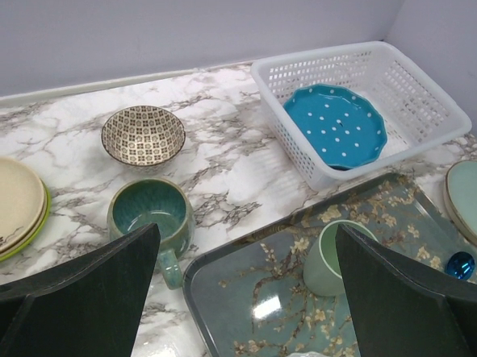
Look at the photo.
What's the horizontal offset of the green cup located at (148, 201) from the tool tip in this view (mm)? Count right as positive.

-144

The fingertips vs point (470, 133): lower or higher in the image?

lower

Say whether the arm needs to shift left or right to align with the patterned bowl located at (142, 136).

left

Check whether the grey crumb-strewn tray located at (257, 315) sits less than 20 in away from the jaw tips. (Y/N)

Y

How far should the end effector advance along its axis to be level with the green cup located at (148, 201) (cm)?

18.0

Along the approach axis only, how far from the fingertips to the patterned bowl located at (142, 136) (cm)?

31.3

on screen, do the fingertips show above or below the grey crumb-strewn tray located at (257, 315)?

above

